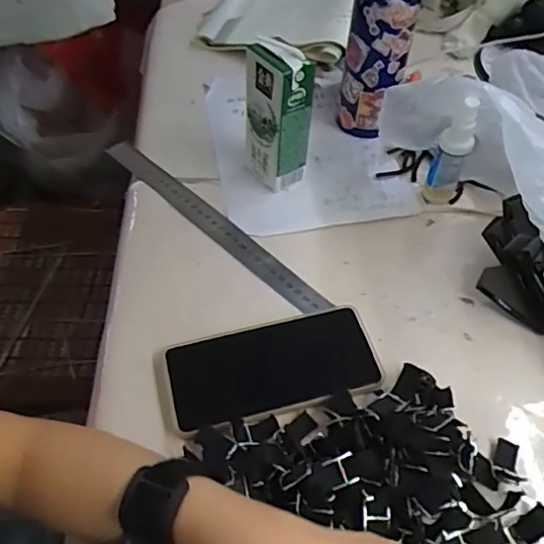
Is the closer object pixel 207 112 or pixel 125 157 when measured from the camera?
pixel 125 157

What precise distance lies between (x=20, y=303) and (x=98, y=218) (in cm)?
16.7

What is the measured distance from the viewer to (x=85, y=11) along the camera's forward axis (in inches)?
32.10

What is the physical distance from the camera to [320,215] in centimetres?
54.2

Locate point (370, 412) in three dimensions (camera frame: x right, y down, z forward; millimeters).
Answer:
(69, 99, 391)

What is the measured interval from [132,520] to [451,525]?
0.677 ft

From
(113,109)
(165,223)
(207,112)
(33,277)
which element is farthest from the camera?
(113,109)

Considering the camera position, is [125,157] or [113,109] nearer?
[125,157]

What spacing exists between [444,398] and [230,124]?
0.391 metres

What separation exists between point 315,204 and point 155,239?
15.8 centimetres

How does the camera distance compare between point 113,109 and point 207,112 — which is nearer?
point 207,112

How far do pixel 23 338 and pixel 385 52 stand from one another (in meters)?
0.553

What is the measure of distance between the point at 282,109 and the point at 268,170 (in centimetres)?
7.0

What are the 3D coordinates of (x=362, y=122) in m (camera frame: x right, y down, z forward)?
(0.099, -0.164, 0.610)

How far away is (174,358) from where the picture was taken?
1.449 feet

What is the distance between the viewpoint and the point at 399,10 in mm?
501

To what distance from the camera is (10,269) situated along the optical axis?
782 millimetres

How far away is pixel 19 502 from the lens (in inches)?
13.19

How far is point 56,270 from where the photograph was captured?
785 millimetres

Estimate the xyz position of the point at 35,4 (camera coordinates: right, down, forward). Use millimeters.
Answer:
(-337, -381, 792)

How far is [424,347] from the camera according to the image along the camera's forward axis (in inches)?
18.17

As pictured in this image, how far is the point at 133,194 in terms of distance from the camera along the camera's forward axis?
1.868 feet

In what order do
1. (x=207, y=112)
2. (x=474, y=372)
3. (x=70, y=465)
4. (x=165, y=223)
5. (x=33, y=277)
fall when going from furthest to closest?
(x=33, y=277), (x=207, y=112), (x=165, y=223), (x=474, y=372), (x=70, y=465)
